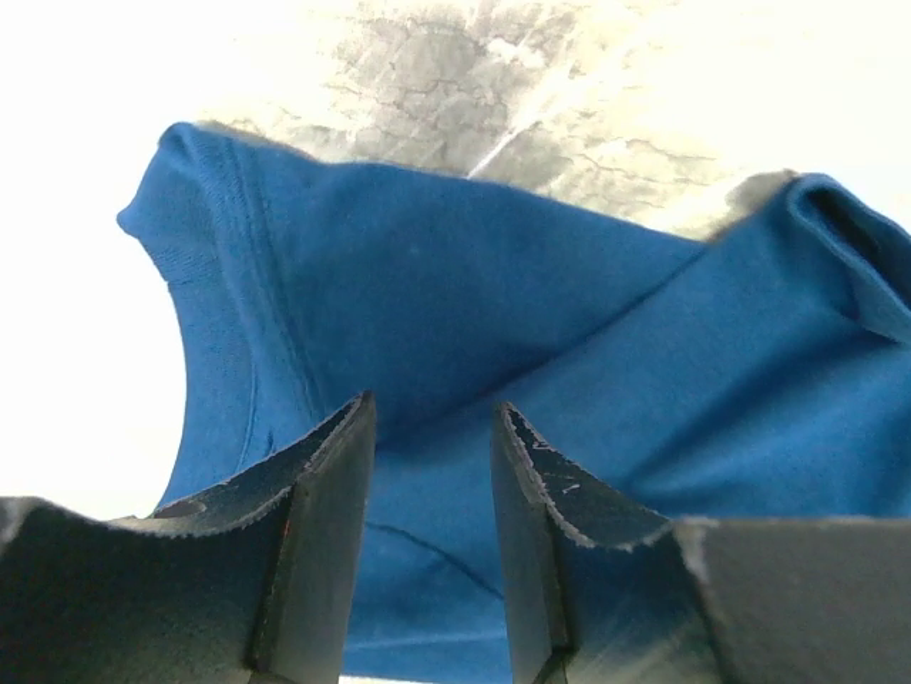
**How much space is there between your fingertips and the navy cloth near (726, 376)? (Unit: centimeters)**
approx. 8.8 cm

